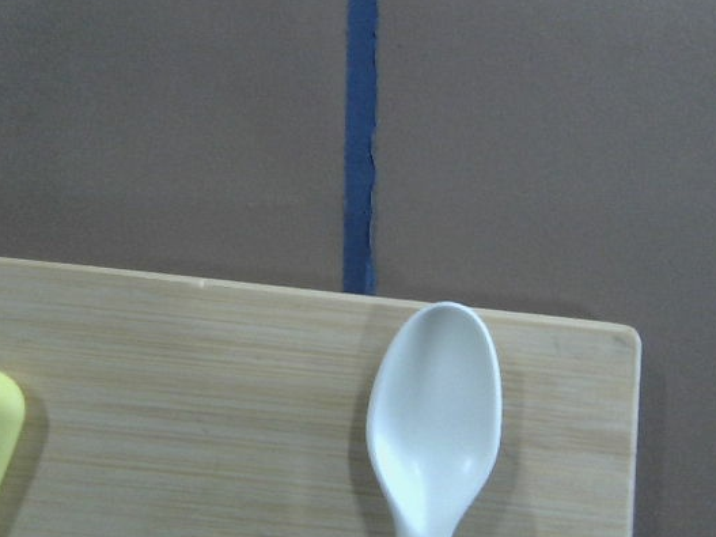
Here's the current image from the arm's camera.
The distance from the camera to the spot at (x=605, y=321) is 18.5 cm.
The spot at (x=250, y=110) and the spot at (x=588, y=65) are 10.5 cm apart.
In camera coordinates, the spot at (x=139, y=256) has a depth of 18.5 cm.
The spot at (x=588, y=65) sits 19.3 cm from the camera.
Of the pair the spot at (x=250, y=110) and the spot at (x=496, y=419), the one farther out is the spot at (x=250, y=110).
